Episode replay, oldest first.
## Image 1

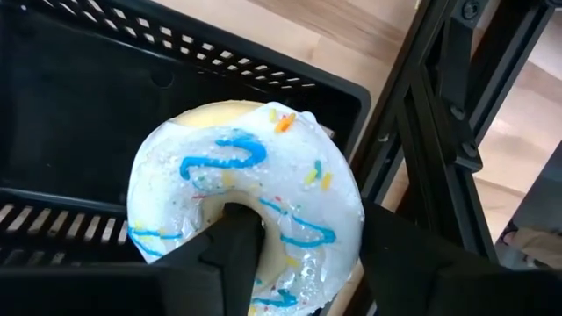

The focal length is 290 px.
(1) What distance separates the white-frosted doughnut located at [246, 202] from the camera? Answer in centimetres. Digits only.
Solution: 8.5
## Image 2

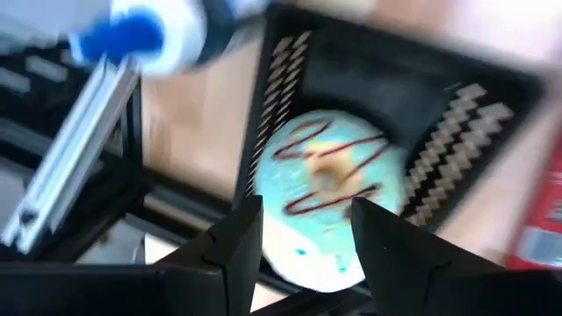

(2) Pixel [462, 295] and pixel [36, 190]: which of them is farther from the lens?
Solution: pixel [36, 190]
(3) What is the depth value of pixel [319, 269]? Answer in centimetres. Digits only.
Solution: 15.6
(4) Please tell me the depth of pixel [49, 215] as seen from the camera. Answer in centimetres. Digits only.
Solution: 18.7
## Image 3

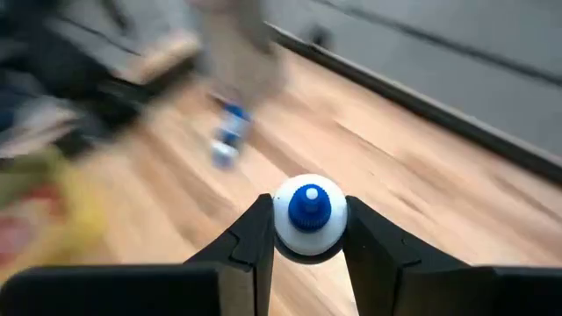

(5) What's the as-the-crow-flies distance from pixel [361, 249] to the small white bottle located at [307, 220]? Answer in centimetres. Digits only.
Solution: 1.8
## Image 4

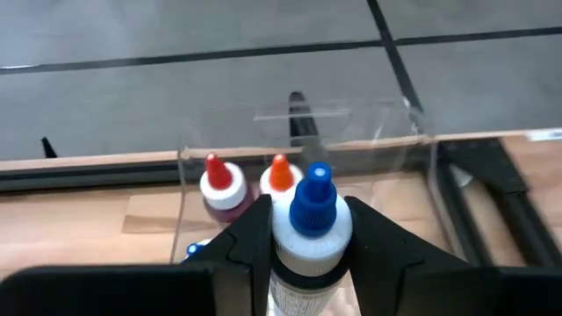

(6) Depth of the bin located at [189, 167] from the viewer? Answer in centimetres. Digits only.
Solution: 29.4
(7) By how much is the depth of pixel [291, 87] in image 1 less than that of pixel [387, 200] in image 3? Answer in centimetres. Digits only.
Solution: 27.8
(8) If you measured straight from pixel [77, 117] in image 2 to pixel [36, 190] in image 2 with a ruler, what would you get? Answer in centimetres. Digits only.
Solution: 5.5
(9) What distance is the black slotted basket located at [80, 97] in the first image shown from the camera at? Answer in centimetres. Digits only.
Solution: 12.7
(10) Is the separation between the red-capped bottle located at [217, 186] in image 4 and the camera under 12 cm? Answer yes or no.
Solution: no
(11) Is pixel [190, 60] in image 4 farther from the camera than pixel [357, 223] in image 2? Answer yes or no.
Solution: yes
